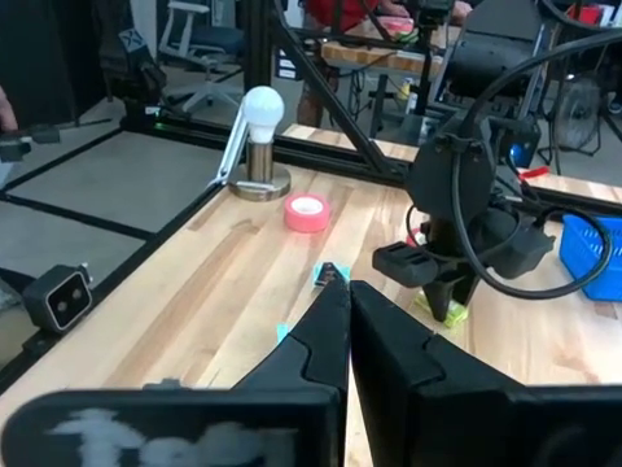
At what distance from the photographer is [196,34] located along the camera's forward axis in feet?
9.862

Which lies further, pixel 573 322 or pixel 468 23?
pixel 573 322

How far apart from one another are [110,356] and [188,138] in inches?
19.50

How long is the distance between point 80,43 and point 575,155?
140.19 inches

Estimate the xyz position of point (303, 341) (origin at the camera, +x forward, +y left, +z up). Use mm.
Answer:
(72, 1, -18)

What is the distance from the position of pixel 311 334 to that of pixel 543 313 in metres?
0.480

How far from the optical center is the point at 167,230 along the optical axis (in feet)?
1.808

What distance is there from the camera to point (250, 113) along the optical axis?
1.920 feet

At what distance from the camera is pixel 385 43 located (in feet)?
5.337

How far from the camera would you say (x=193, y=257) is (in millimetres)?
508

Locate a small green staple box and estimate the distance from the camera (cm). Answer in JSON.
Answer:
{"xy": [454, 311], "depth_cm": 44.8}

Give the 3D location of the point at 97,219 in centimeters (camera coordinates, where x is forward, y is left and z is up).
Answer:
(201.0, 101.2, 6.5)

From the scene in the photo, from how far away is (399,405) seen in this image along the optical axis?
0.223 feet

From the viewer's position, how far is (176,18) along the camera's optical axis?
2.829 m

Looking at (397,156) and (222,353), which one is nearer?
(222,353)

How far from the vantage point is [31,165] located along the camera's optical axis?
2414mm

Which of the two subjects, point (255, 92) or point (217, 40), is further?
point (217, 40)

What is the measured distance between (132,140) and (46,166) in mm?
553
